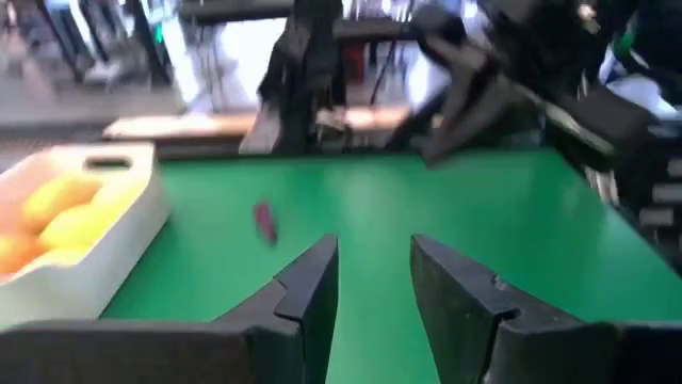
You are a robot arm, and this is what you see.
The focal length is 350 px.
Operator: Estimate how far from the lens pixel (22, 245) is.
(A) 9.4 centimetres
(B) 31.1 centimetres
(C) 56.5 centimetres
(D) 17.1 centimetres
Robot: B
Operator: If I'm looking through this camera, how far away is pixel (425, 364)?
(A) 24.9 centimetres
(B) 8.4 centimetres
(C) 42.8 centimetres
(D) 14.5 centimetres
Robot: A
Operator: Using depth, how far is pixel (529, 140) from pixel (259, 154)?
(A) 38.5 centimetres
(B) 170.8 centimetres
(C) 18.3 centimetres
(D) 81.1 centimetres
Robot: A
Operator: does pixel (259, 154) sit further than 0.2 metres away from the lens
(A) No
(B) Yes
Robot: B
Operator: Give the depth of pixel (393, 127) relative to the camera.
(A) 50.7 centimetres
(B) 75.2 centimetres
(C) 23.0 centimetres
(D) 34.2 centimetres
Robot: A
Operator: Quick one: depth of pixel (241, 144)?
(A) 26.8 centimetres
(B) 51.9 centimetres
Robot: B
